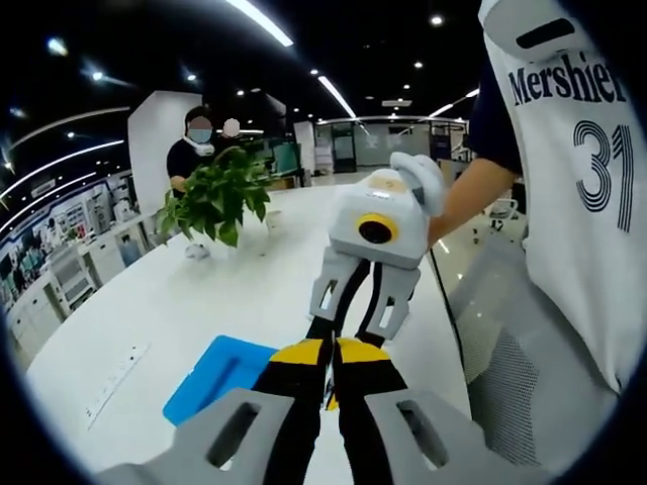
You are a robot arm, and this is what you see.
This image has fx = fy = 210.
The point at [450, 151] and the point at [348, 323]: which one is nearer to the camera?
The point at [348, 323]
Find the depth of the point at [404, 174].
Approximately 0.15 m
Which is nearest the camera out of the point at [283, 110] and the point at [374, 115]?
The point at [283, 110]
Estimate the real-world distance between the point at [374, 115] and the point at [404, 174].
Approximately 6.55 m
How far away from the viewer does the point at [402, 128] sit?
Approximately 5.35 m
